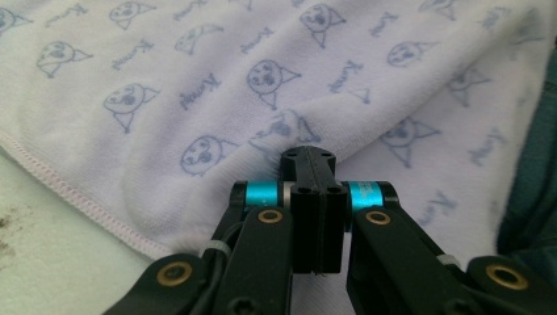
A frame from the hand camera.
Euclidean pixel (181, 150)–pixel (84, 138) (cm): 5.2
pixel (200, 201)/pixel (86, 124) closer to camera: pixel (200, 201)
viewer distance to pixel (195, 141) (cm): 13.5
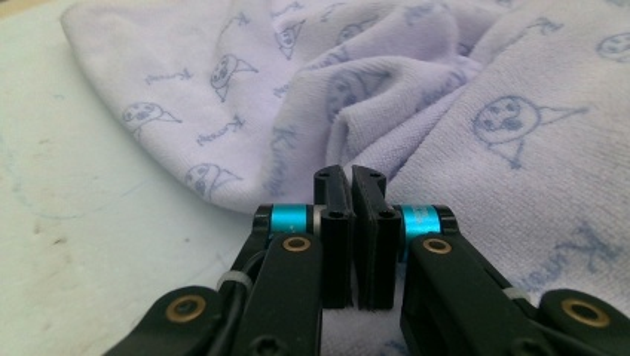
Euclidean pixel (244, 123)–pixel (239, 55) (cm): 5.2
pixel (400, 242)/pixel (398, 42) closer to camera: pixel (400, 242)
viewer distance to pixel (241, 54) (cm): 19.8
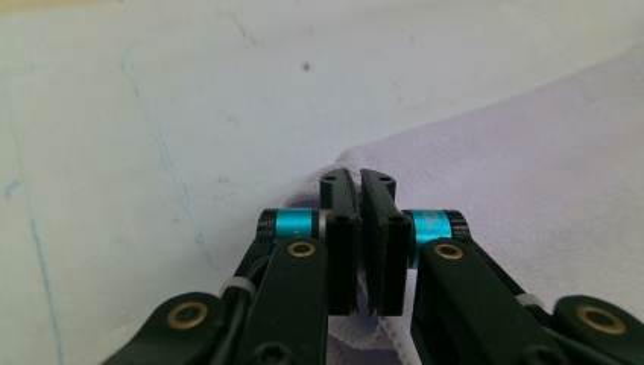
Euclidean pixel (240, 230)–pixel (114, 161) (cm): 6.5
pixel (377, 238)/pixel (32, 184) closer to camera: pixel (377, 238)
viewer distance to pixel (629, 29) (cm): 28.2
